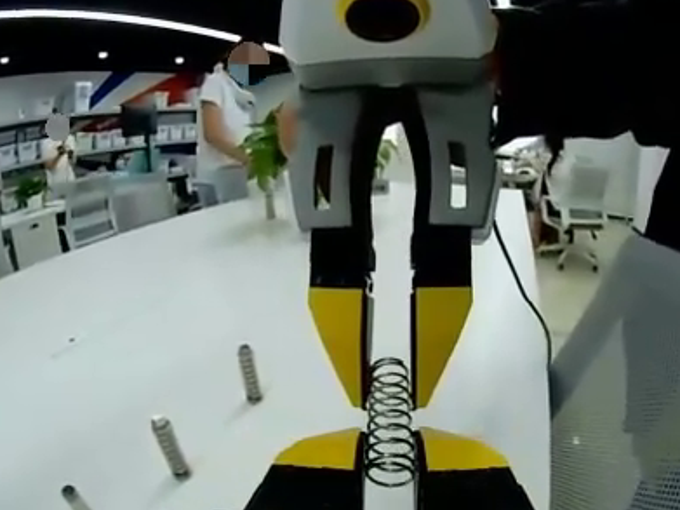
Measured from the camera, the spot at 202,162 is 1549 millimeters away.
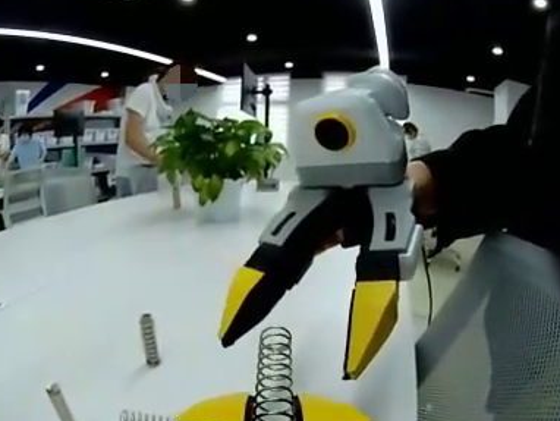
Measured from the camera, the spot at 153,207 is 1125 millimeters away.
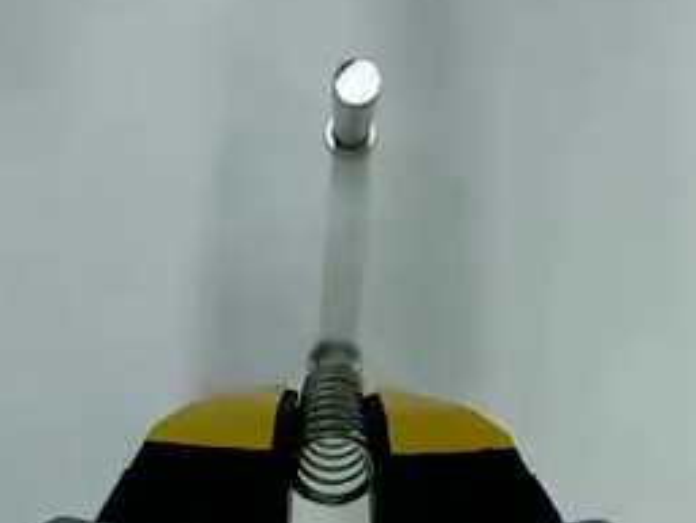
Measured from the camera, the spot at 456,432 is 97 millimeters away.
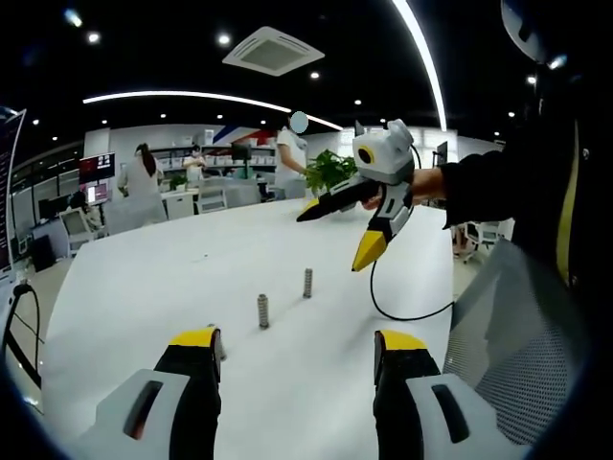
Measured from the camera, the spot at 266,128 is 6059 millimeters away.
